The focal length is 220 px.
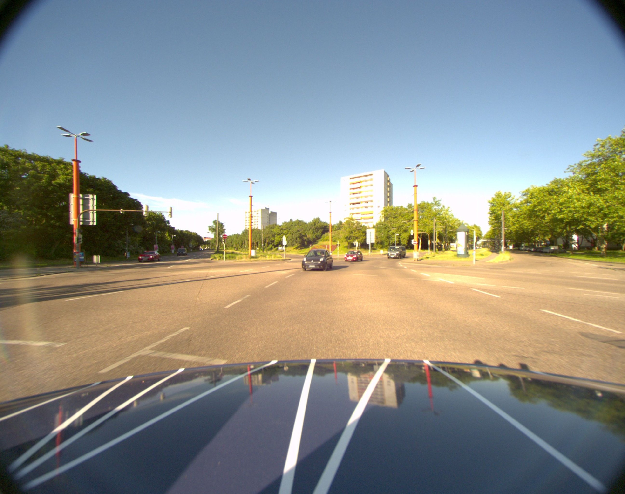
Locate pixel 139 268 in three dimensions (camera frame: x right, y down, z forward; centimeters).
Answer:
(-1633, 174, 2053)

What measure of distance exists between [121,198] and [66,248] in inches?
396

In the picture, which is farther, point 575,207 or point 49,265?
point 575,207

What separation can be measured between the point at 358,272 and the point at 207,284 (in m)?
10.5

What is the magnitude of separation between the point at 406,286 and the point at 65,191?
124 feet

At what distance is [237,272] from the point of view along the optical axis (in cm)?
1508

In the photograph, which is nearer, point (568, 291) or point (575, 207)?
point (568, 291)

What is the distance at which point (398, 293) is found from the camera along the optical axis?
845cm

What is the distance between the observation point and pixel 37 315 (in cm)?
587

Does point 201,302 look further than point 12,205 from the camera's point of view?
No

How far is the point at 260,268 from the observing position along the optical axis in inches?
698

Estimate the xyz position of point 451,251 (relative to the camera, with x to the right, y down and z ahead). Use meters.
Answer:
(40.31, 0.64, 64.11)

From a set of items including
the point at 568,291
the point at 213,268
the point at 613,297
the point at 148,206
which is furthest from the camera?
the point at 148,206

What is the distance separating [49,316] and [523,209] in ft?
201

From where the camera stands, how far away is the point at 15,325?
16.8 ft

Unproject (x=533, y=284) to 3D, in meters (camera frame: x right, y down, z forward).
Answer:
(11.70, 1.84, 11.66)

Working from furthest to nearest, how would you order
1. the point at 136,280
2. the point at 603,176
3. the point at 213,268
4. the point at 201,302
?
the point at 603,176, the point at 213,268, the point at 136,280, the point at 201,302

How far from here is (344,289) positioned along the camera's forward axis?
9.18m

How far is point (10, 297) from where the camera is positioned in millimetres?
8203

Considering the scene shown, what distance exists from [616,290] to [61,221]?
47.5m

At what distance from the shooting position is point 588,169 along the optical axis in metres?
29.0

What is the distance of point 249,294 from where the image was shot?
8.00m

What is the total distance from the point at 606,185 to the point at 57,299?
50.8 meters
